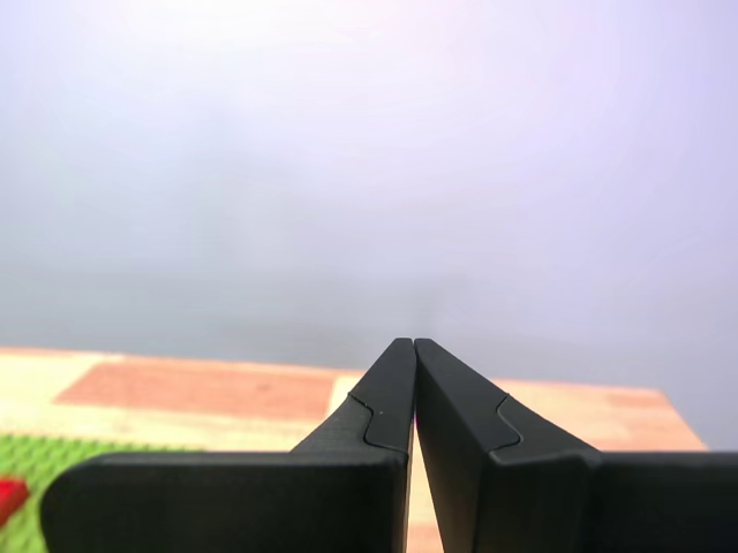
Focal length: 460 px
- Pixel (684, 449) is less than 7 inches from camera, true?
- no
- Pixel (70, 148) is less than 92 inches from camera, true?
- yes
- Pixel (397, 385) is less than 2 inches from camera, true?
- no
